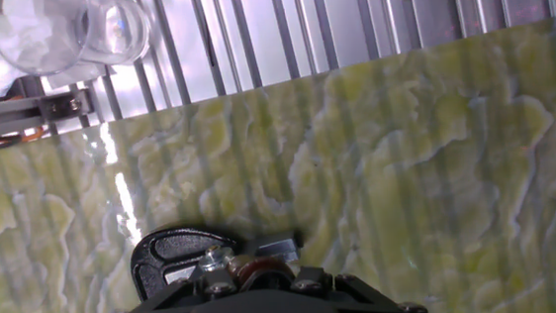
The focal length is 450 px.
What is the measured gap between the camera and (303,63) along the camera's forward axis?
0.45 meters

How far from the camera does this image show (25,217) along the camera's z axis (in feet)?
1.74

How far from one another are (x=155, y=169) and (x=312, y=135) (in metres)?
0.18

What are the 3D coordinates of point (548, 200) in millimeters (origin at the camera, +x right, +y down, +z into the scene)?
(266, 43, 446)

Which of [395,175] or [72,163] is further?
[72,163]

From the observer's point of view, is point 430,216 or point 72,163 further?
point 72,163

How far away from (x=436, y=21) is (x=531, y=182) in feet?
0.60

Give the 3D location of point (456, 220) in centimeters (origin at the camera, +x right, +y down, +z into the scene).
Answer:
(18.2, 6.5, 46.2)

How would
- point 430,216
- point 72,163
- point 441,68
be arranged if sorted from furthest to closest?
point 72,163
point 430,216
point 441,68

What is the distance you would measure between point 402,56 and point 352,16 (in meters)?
0.06

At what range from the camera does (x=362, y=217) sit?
475 mm

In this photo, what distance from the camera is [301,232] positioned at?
0.49 metres

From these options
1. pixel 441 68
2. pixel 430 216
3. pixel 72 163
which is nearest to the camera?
pixel 441 68

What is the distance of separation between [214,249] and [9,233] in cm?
26.6

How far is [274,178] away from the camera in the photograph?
18.89 inches

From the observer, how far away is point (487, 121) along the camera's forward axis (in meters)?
0.44

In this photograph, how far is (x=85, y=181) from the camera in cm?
51.1

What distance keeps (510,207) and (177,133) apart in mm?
351

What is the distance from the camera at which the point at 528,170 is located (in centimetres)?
44.3

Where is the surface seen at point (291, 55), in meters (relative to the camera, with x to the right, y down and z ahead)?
(0.014, -0.102, 0.453)

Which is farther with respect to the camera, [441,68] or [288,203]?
[288,203]

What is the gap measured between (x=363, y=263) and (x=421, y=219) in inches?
3.08

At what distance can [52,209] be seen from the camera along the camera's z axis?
52.4 centimetres
